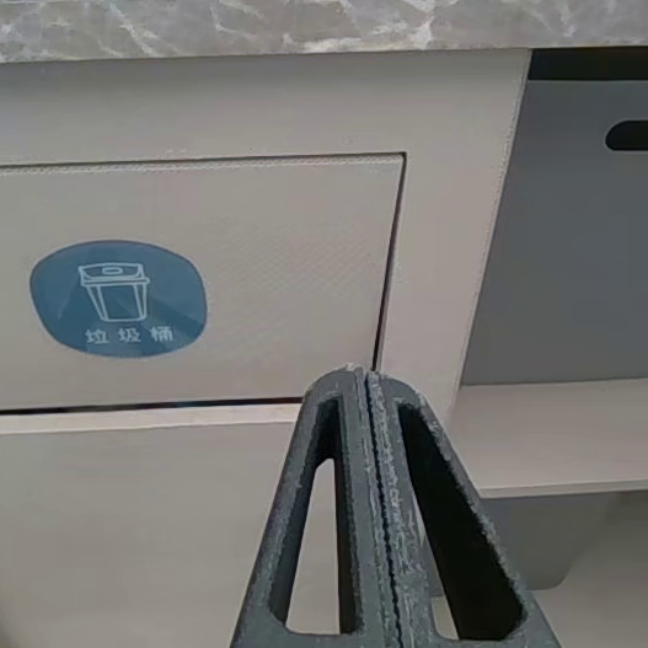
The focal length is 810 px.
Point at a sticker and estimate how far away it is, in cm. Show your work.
Position in the image: (114, 287)
Edges: (32, 298), (204, 298)
Size in the image = 204 - 32 = 172 px
True size ~ 9.9 cm
Distance = focal length * true size / size in the image = 810 * 9.9 / 172 = 46.6 cm
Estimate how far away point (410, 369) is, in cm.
52.6
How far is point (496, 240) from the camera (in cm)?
58.7
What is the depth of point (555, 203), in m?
0.560
